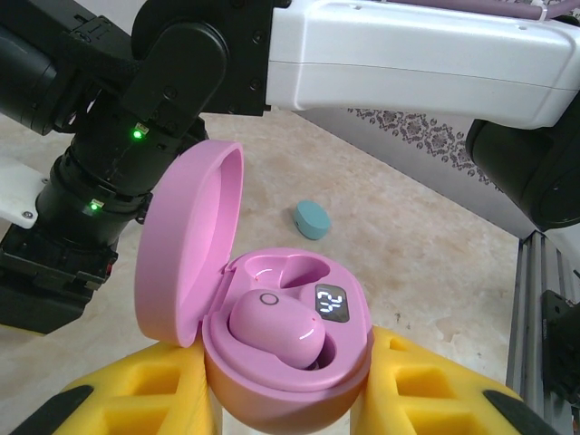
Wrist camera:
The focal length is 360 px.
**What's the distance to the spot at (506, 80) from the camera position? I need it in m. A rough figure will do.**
Around 0.20 metres.

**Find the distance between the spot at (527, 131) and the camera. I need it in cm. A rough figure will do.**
Somewhere near 24 centimetres.

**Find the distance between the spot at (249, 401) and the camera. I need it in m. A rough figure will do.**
0.07 metres or so.

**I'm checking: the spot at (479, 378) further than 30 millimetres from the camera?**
Yes.

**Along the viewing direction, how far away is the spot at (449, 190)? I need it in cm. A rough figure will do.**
77 centimetres or so.

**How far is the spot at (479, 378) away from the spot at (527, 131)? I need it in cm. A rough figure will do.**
About 24 centimetres, straight-line.

